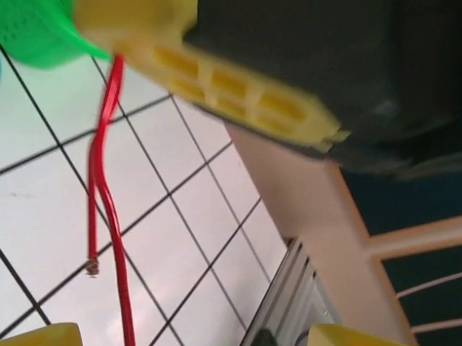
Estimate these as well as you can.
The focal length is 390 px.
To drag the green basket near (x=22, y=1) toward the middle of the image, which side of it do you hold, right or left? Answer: right
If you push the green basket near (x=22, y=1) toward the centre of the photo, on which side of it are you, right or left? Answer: left
